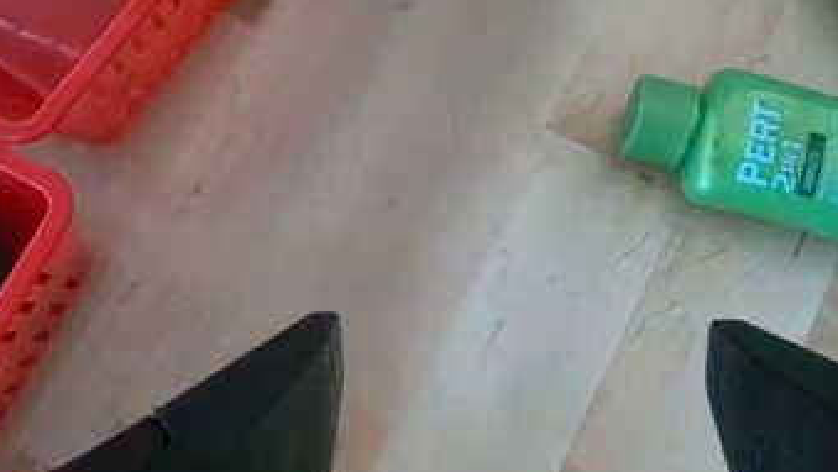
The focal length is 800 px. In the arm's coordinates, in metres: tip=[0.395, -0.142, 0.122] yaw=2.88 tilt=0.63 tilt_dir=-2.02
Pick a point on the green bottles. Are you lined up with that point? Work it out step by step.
Green bottles: pixel (819, 166)
Where the gripper would land, going straight down: (438, 389)
Offset right in the image ≈ 0.095 m
Offset up in the image ≈ 0.054 m
Image right, in the arm's axes = (cos(yaw), sin(yaw)) = (cos(2.88), sin(2.88)) = (-0.966, 0.259)
Image up, in the arm's axes = (-sin(yaw), cos(yaw)) = (-0.259, -0.966)
Move = offset right × image right + offset up × image up = 0.095 × (-0.966, 0.259) + 0.054 × (-0.259, -0.966) = (-0.106, -0.028) m
Target = tip + move = (0.395, -0.142) + (-0.106, -0.028) = (0.289, -0.170) m
Distance to move = √((-0.106)² + (-0.028)²) = 0.110 m
Lined up (within 0.02 m)? 0.110 ≥ 0.02, so no
